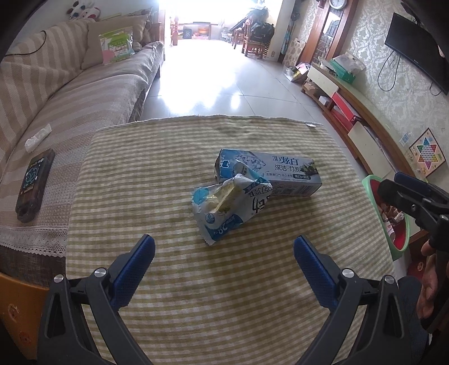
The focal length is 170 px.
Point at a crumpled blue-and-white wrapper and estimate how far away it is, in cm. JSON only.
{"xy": [230, 208], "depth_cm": 17.8}
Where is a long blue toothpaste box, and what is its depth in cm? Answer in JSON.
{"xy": [269, 174], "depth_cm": 20.8}
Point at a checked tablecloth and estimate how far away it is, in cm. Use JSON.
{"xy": [196, 281], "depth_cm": 16.4}
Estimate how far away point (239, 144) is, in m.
0.284
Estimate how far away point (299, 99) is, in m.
1.466
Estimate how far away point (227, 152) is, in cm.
21.7
